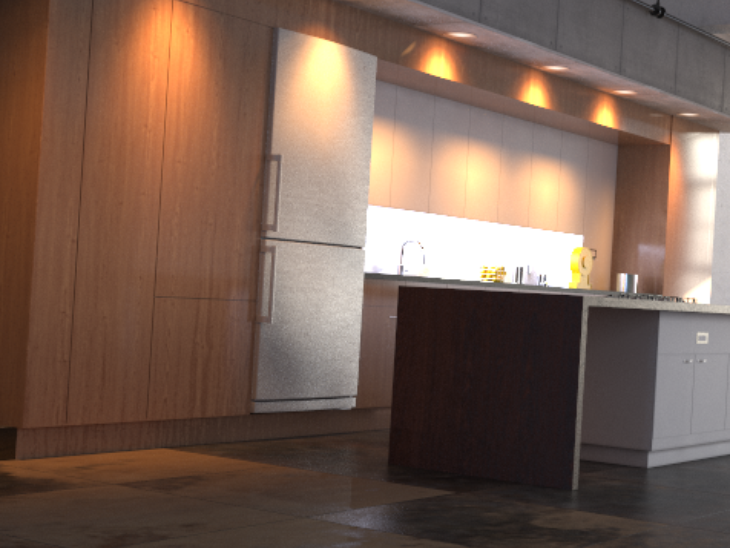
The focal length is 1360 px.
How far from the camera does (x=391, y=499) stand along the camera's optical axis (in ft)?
19.9

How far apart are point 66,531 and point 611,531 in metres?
2.11

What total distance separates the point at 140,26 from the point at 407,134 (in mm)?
3161

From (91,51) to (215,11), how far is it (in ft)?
3.08

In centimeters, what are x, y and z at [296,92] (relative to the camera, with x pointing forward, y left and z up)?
(821, 40, 108)

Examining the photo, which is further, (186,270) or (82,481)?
(186,270)

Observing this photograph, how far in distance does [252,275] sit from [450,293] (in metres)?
1.43

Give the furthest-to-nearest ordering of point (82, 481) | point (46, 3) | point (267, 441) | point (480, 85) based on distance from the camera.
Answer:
point (480, 85)
point (267, 441)
point (46, 3)
point (82, 481)

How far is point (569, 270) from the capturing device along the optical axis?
12.3 m

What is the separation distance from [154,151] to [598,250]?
239 inches

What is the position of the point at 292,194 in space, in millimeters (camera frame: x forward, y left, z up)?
(8209, 429, 476)

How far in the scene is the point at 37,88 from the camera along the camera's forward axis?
6868mm

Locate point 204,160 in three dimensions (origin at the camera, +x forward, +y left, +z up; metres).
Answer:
(7.71, 0.88, 0.63)

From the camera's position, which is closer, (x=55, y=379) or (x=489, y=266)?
(x=55, y=379)

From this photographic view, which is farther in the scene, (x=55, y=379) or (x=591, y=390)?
(x=591, y=390)

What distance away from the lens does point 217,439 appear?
7954 mm

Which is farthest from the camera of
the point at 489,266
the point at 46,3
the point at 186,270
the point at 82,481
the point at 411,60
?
the point at 489,266

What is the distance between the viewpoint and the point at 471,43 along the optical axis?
31.5ft

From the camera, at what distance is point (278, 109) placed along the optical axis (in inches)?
319

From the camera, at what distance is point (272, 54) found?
8107 mm

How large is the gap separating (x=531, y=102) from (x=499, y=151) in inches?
29.9

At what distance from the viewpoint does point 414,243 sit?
1021 cm

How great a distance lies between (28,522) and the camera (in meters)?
5.15
